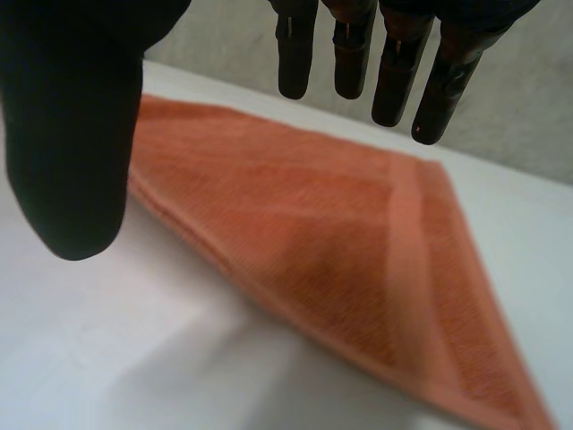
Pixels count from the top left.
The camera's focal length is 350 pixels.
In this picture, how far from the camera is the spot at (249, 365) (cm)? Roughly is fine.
approx. 17 centimeters
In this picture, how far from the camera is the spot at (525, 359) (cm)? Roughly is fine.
approx. 20 centimeters
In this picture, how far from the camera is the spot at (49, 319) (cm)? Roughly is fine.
approx. 18 centimeters
